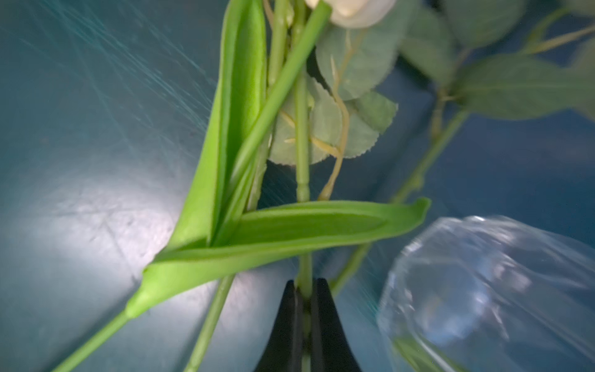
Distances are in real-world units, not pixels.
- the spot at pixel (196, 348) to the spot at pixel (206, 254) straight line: 0.071 m
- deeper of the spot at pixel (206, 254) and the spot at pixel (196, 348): The spot at pixel (196, 348)
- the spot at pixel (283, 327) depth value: 0.070 m
